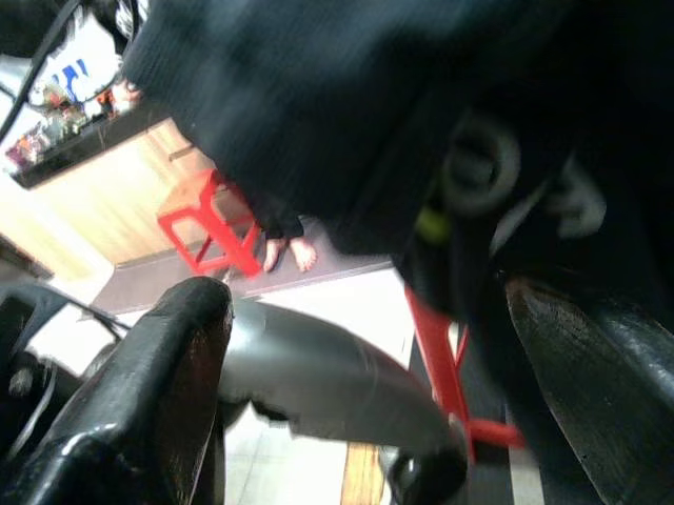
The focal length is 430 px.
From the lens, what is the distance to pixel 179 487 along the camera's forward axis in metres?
0.067

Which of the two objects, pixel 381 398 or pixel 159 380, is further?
pixel 381 398

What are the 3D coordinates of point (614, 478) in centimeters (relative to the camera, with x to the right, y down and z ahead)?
(4.6, 3.8, 7.1)

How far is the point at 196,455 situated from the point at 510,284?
7.6 cm

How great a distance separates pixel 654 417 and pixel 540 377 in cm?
2.8

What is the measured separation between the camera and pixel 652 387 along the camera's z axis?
6.2cm

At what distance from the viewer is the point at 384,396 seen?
401 mm

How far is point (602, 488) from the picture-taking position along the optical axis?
0.241 ft

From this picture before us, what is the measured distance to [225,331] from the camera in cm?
9.4

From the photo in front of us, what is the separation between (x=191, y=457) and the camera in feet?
0.234

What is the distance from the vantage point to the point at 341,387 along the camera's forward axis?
0.379m

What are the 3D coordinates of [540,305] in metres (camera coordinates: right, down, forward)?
(0.041, 0.012, 0.085)

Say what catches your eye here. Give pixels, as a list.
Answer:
- red stool (212,226)

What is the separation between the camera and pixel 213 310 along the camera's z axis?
8.6 cm

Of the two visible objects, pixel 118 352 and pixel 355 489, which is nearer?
pixel 118 352

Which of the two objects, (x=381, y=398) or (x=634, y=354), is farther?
(x=381, y=398)
